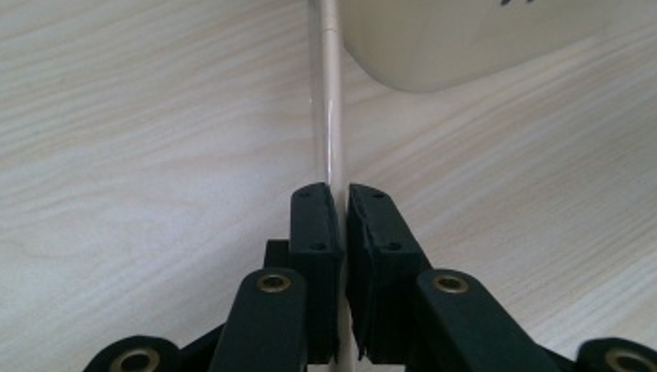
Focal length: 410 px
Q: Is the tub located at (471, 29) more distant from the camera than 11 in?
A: No.
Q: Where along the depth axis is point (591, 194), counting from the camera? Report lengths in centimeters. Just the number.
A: 16.9
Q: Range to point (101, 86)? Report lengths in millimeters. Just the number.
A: 168
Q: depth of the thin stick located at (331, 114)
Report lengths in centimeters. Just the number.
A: 12.6
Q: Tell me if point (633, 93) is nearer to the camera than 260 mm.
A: Yes.
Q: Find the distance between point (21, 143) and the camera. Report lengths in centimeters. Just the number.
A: 15.1
